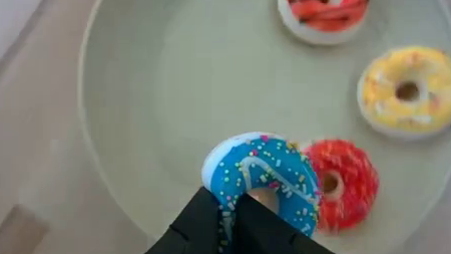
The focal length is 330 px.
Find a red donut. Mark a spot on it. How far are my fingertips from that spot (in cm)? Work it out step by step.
Where the fingertips would meet: pixel (228, 204), depth ≈ 11.0 cm
Red donut: pixel (341, 164), depth ≈ 16.4 cm
Ahead = object depth - fingertip depth = 16.4 - 11.0 = 5.4 cm
Right of the fingertips ≈ 6.3 cm
Down from the fingertips ≈ -1.0 cm
Total distance = √(ahead² + right² + down²) = √(5.4² + 6.3² + (-1.0)²) = 8.4 cm
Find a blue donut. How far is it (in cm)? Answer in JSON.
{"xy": [257, 162], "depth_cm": 10.2}
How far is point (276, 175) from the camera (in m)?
0.10
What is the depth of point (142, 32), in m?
0.18
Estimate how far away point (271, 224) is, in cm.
7.9
